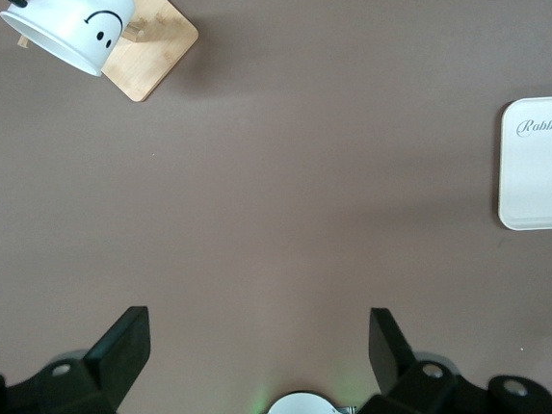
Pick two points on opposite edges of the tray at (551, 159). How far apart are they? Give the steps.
Physical span ≈ 22.1 cm
Edges: (542, 97), (542, 229)
Span in pixels = 229 - 97 = 132 px
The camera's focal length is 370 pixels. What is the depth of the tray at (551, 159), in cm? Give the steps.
Depth = focal length · physical span / span in pixels = 370 · 22.1 / 132 = 61.9 cm
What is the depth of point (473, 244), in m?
0.651
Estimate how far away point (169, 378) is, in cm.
72.4
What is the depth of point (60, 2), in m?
0.331
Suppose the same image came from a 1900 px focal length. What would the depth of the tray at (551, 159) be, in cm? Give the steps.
Depth = focal length · physical span / span in pixels = 1900 · 22.1 / 132 = 318.1 cm
